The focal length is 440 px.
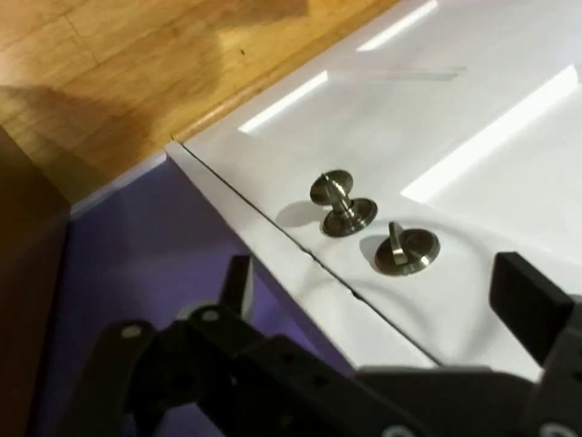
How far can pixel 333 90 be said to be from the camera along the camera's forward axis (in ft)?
3.258

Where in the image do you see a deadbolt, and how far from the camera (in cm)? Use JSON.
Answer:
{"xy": [407, 249], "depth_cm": 40.5}

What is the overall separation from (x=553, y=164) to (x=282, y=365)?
0.450 metres

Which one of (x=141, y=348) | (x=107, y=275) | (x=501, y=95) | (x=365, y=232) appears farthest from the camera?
(x=107, y=275)

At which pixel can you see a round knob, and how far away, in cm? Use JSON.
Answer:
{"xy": [342, 204], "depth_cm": 49.2}

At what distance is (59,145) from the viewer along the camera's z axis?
112.2 cm

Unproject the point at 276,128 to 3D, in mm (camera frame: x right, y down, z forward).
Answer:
(-31, -191, 953)

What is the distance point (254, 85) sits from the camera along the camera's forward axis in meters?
1.256

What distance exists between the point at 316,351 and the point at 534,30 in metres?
0.646

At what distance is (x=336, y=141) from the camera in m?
0.729

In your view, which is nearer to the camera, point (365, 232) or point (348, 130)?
point (365, 232)

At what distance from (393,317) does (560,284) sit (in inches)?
4.73

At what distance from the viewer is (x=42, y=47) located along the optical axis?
1.035 meters

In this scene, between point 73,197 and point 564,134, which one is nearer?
point 564,134

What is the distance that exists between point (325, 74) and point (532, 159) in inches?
29.04

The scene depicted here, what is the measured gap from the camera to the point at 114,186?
3.878 ft

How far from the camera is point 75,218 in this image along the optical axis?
1.138 m

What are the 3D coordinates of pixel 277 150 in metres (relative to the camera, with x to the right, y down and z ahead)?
(-0.026, -0.126, 0.831)

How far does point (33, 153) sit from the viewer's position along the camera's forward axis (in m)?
1.102
